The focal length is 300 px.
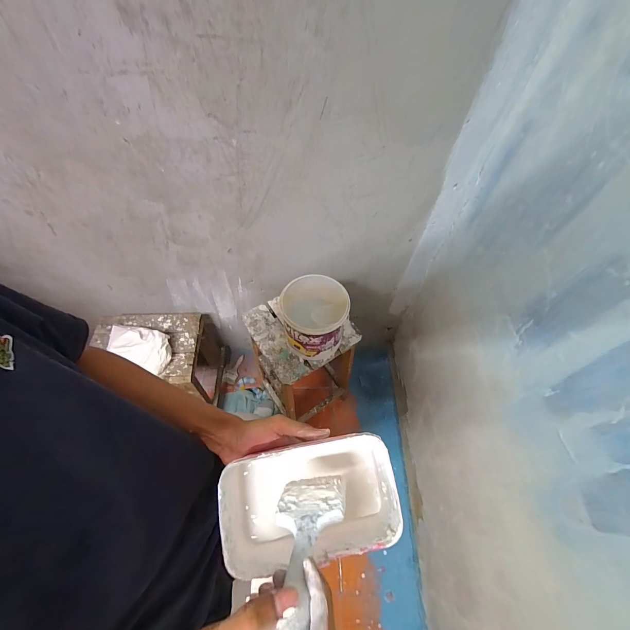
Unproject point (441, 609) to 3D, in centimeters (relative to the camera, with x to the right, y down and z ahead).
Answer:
(40.4, 93.9, 94.3)

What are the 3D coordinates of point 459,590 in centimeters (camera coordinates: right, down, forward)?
(41.7, 79.4, 85.2)

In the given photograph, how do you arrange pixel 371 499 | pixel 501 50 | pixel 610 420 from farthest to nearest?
pixel 501 50 → pixel 610 420 → pixel 371 499

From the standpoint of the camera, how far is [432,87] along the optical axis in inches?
24.85

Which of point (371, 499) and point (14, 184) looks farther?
point (14, 184)

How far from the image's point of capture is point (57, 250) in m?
1.00

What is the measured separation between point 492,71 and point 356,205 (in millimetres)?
391

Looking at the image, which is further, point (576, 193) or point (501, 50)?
point (501, 50)

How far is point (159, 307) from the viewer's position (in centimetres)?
127.4

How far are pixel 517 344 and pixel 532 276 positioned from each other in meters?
0.15

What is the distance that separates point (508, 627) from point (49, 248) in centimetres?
163.5

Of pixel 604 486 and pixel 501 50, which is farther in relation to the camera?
pixel 501 50

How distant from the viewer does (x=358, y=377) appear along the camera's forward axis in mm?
1530

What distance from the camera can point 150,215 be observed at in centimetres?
90.0

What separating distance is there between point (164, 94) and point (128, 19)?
0.12m

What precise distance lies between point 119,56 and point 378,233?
73.9 cm

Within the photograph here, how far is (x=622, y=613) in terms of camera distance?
16.73 inches

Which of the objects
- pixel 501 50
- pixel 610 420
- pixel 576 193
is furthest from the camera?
pixel 501 50

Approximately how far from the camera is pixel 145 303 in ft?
4.09

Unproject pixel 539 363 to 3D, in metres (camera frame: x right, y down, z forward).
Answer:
(0.438, 0.094, 0.578)

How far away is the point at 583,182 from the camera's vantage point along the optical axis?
0.48 m

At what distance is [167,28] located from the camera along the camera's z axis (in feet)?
1.85

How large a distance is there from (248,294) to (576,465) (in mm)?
1080
